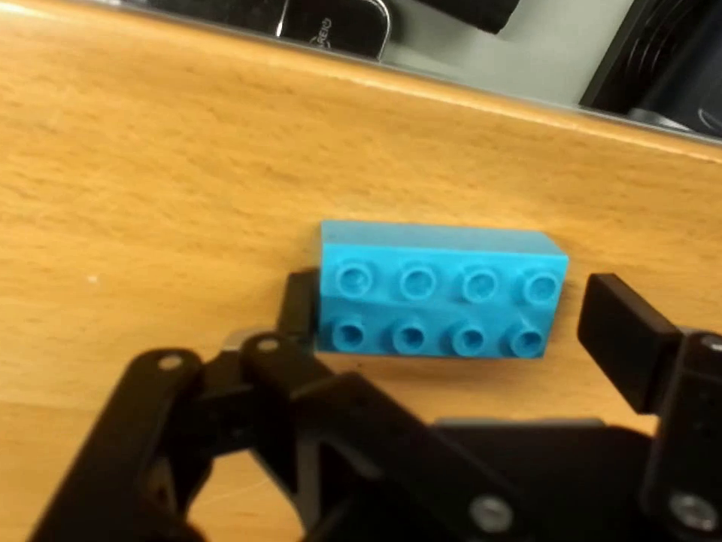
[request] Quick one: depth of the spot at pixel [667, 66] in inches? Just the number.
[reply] 11.0
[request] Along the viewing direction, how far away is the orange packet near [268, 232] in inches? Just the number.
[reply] Not in view
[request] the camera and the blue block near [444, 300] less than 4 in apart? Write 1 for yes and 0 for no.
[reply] 0
